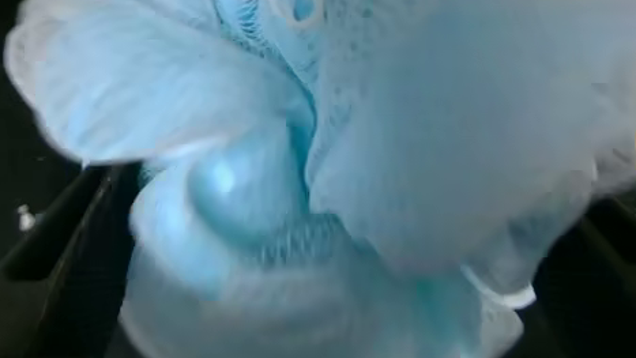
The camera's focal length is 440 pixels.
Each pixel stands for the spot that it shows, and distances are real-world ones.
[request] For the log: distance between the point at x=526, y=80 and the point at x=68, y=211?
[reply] 8.7 centimeters
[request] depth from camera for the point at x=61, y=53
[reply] 7.9 centimeters
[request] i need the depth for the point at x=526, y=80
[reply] 7.4 centimeters
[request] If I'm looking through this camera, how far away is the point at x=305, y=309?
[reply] 8.8 centimeters
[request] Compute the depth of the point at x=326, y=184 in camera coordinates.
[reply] 8.9 centimeters
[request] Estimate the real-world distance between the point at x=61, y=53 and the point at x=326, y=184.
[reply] 5.8 centimeters
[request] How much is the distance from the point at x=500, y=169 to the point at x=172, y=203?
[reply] 6.0 centimeters
